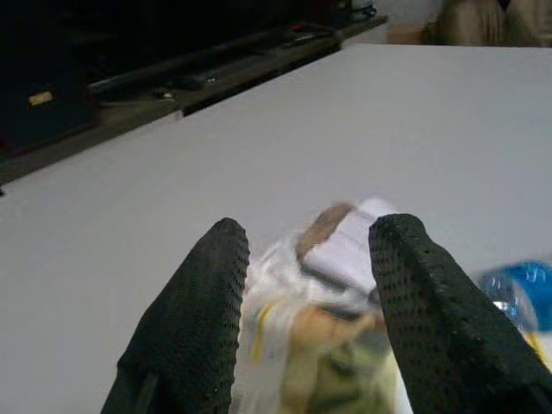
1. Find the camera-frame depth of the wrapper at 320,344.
0.179m
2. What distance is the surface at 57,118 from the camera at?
0.922m
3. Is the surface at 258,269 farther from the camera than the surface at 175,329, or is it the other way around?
The surface at 258,269
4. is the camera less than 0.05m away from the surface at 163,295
No
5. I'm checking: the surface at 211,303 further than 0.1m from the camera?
No
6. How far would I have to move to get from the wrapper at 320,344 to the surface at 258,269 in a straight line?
0.113m
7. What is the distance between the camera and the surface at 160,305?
0.067m
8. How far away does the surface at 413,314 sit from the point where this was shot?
0.074m
